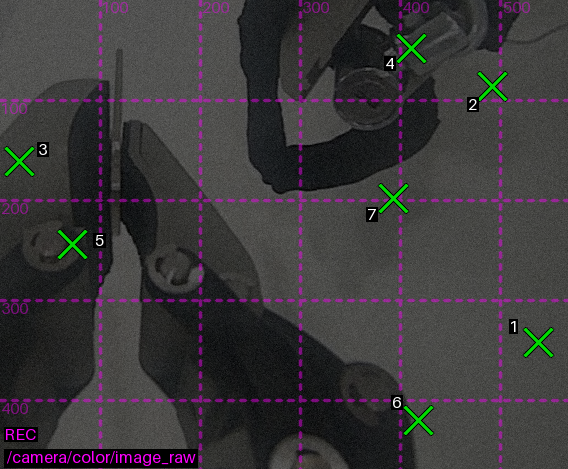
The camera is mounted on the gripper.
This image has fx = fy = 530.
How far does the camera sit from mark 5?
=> approximately 3.4in
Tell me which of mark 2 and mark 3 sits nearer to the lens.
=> mark 3
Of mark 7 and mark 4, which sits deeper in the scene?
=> mark 7
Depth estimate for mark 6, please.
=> approximately 16.5in
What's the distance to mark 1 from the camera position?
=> approximately 16.4in
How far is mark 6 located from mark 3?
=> approximately 14.7in
